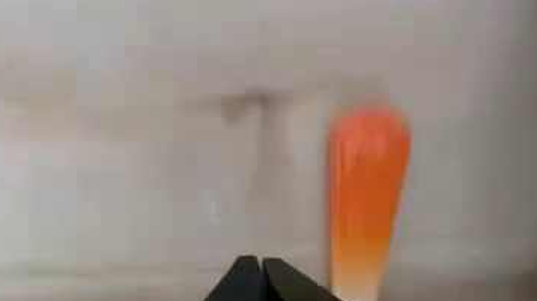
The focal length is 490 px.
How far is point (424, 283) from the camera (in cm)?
14.6
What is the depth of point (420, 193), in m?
0.14
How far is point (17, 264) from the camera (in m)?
0.14
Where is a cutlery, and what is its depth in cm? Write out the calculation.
Pixel: (367, 203)
Opposite edges: (328, 210), (395, 212)
Span in the image = sqrt((395 - 328)^2 + (212 - 210)^2) = 67 px
Actual span ≈ 2.0 cm
Depth = focal length * actual span / span in the image = 490 * 2.0 / 67 = 14.6 cm
